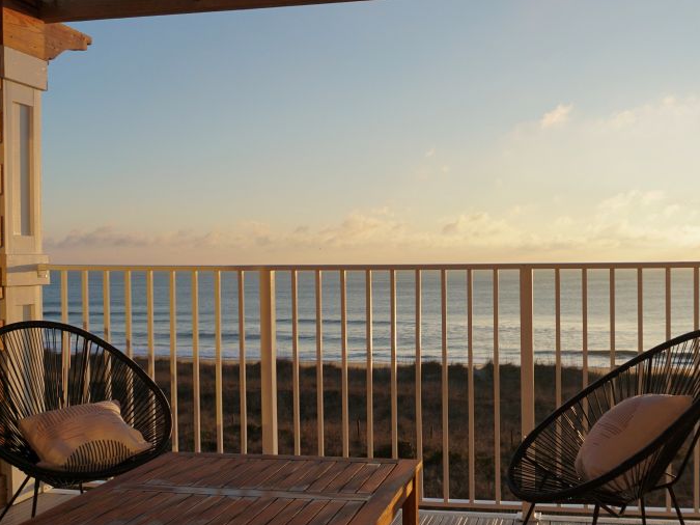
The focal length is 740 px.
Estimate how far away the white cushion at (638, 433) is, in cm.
227.5
